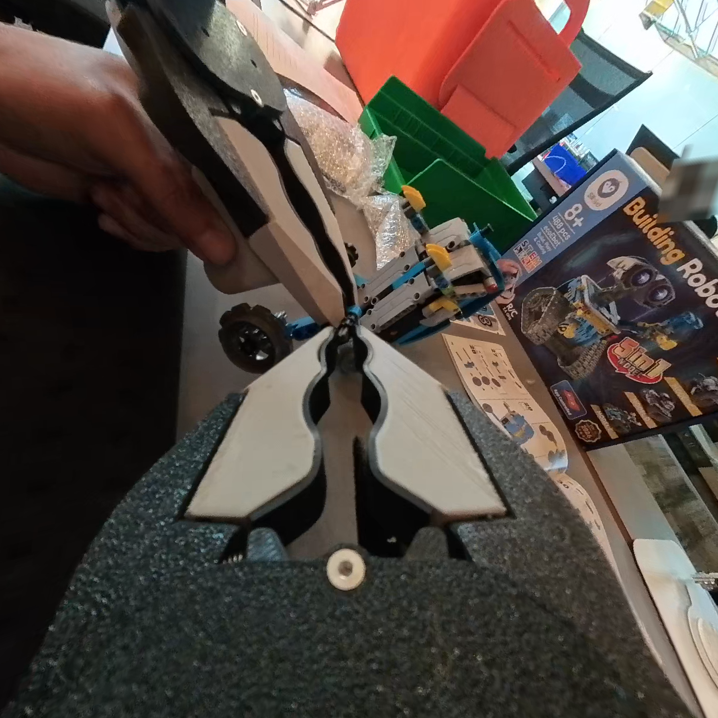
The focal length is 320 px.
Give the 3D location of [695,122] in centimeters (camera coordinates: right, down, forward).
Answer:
(329.1, -231.4, 329.9)

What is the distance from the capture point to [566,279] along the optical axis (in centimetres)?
46.4

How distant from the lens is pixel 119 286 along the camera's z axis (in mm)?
182

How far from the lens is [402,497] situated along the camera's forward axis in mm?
67

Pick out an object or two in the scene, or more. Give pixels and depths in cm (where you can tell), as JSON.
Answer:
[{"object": "kit box", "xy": [632, 311], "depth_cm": 40.8}, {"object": "black pin", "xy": [346, 325]}, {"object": "green bin", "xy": [444, 156]}]

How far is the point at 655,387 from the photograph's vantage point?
1.293 feet

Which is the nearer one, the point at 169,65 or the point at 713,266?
the point at 169,65

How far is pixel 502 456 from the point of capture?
0.08 meters

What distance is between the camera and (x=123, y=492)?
0.14 metres

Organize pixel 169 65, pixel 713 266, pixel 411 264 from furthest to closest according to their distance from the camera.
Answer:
pixel 713 266
pixel 411 264
pixel 169 65

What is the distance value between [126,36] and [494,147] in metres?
0.73

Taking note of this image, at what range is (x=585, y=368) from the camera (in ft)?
1.49

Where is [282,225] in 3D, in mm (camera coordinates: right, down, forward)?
(-31, -53, 130)

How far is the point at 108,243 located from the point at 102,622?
21.1 centimetres

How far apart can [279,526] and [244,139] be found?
0.14m

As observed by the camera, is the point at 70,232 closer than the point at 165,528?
No

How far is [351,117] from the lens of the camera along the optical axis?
1.827 feet

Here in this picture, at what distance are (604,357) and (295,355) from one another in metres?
0.47
